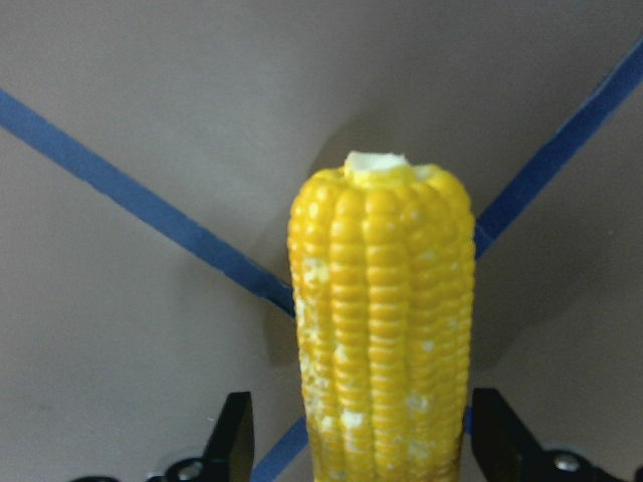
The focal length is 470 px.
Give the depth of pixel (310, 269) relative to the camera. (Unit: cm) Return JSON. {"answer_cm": 11.2}
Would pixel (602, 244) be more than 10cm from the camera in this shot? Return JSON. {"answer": true}
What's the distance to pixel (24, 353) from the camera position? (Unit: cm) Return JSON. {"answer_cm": 16.7}
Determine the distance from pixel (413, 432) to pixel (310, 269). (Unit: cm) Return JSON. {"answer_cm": 5.0}
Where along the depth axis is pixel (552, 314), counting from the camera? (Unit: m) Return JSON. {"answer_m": 0.165}
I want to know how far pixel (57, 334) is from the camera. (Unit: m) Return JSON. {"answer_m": 0.165}
